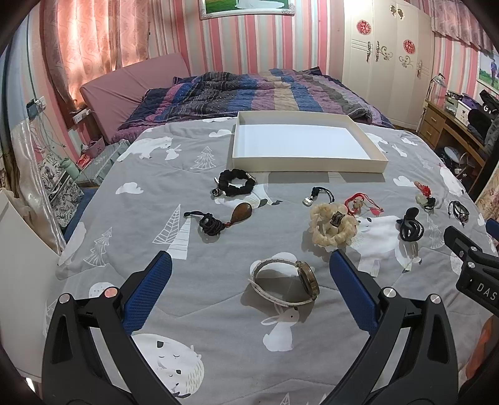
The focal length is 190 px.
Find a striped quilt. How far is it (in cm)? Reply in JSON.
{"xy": [212, 94], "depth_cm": 149.2}
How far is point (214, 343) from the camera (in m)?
0.17
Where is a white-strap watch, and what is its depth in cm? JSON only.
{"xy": [305, 273], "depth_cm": 18.6}
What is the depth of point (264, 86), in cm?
155.2
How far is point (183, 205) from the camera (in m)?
0.31
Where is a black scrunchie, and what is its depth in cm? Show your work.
Pixel: (227, 174)
Endpoints: (218, 184), (254, 180)
Span in pixels = √((254 − 218)² + (184 − 180)²) = 36 px
Actual span ≈ 6.1 cm
Depth = focal length × actual span ÷ span in pixels = 190 × 6.1 ÷ 36 = 32.2 cm
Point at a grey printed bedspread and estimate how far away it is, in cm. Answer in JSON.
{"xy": [217, 343], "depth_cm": 16.5}
